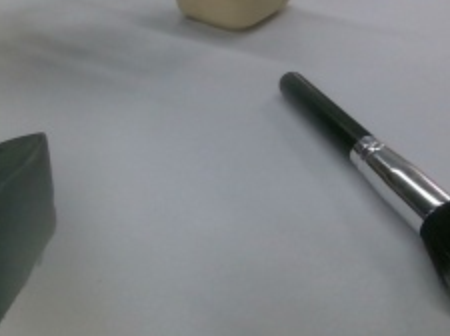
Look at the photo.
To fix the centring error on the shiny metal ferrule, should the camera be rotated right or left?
right
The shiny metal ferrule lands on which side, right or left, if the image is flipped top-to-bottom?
right
